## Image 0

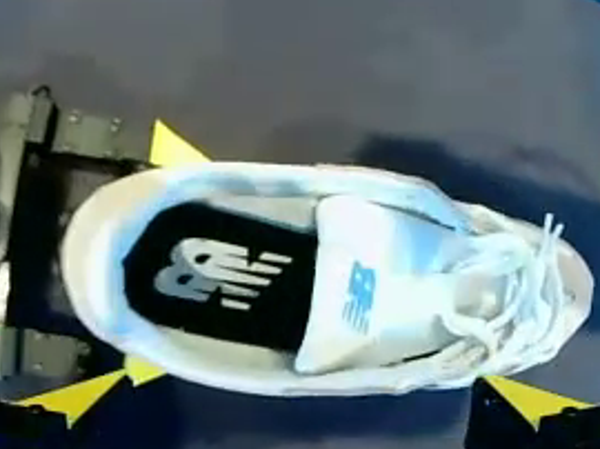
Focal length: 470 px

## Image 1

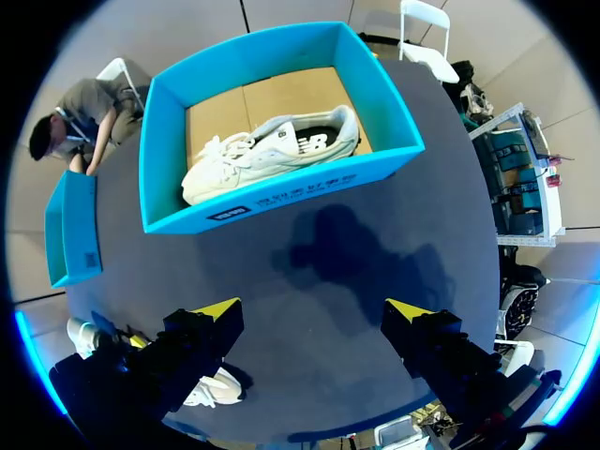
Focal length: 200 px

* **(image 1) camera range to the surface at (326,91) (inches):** 13.2
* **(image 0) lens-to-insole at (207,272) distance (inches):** 8.2
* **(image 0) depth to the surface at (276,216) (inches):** 8.2
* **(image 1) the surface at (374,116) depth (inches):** 11.0
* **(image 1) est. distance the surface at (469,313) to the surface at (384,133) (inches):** 18.2
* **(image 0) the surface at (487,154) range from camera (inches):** 11.5
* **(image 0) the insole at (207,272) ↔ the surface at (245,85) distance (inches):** 4.5
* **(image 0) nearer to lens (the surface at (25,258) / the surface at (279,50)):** surface at (25,258)
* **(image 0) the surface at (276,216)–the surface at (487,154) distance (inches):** 6.5
